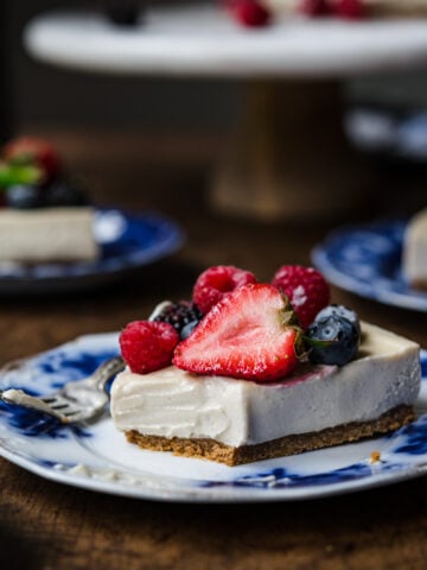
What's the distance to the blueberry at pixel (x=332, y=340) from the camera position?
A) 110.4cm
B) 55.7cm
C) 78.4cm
B)
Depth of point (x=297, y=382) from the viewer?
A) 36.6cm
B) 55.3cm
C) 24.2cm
B)
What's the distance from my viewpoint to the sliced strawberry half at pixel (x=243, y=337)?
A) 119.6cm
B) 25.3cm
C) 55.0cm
C)
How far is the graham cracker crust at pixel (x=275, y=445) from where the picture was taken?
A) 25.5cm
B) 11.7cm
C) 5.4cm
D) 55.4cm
D)
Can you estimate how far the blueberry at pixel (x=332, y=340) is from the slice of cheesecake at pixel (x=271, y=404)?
2.7cm.
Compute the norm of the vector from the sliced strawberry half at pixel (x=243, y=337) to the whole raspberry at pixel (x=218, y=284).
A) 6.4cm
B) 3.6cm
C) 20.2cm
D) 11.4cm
B)
